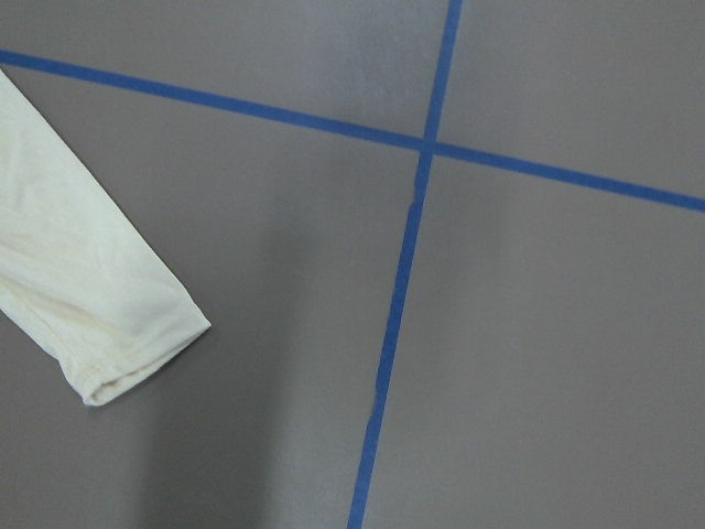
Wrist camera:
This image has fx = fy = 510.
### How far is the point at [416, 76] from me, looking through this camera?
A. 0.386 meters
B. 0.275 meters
A

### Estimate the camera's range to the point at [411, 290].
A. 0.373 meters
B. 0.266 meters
A

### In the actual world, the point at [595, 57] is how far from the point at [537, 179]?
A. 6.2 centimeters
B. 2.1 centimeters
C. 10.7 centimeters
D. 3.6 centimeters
C

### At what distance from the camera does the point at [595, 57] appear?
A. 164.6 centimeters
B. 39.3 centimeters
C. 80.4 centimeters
B

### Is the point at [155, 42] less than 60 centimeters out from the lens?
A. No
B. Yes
B

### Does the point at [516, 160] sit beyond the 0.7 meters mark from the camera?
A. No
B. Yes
A

